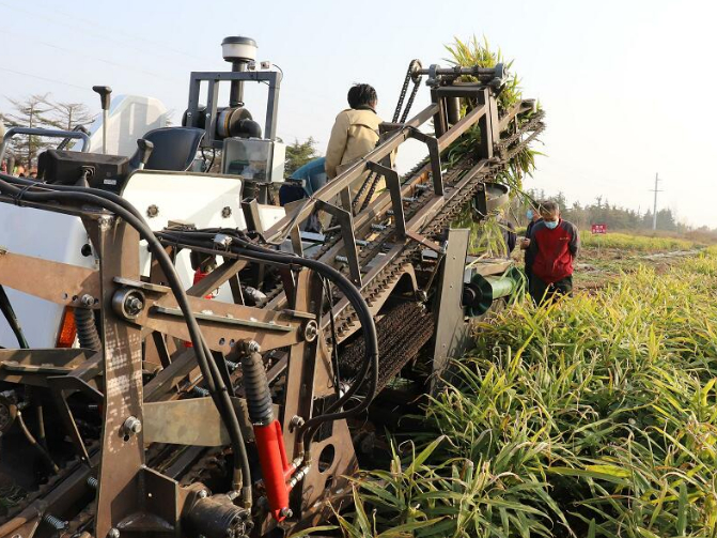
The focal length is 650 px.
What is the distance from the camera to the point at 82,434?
325cm

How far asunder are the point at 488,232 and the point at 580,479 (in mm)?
2598

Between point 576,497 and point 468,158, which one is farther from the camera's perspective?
point 468,158

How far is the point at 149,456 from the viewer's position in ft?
8.63

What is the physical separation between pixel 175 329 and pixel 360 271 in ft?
5.37

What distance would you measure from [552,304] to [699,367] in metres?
1.26

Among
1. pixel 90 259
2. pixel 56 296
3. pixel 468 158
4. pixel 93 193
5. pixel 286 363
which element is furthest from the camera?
pixel 468 158

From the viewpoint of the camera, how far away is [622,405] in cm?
393

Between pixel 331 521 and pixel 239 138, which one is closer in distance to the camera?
pixel 331 521

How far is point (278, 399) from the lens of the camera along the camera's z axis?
10.3ft

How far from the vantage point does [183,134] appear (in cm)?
469

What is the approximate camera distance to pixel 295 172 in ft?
27.9

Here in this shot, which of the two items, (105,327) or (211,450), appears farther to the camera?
(211,450)

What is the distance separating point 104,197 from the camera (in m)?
1.90

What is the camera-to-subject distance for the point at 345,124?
5.13 meters

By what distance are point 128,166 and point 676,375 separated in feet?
12.1

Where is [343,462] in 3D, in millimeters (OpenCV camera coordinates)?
(-69, 890, 3022)

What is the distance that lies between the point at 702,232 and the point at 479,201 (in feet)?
221

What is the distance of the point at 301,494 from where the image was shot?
274cm

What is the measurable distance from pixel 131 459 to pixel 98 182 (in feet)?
7.01

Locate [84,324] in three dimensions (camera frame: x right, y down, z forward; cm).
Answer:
(-109, 22, 261)

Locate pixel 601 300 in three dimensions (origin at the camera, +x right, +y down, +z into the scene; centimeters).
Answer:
(226, 29, 605)

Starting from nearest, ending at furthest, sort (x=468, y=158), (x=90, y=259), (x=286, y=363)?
(x=286, y=363), (x=90, y=259), (x=468, y=158)
